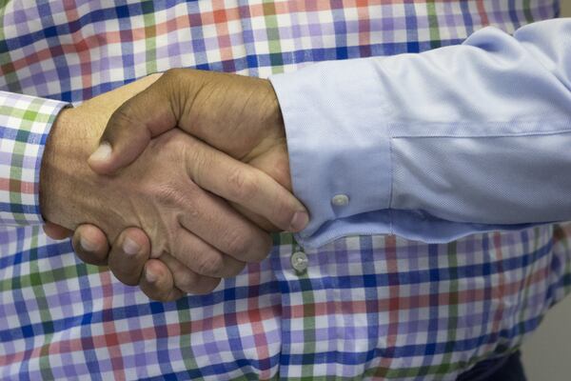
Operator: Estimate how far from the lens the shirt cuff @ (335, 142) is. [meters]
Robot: The shirt cuff @ (335, 142) sits about 0.655 meters away.
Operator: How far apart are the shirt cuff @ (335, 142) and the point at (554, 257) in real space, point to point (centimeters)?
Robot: 30.1 centimeters
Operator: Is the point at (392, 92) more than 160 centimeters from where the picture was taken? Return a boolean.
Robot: False
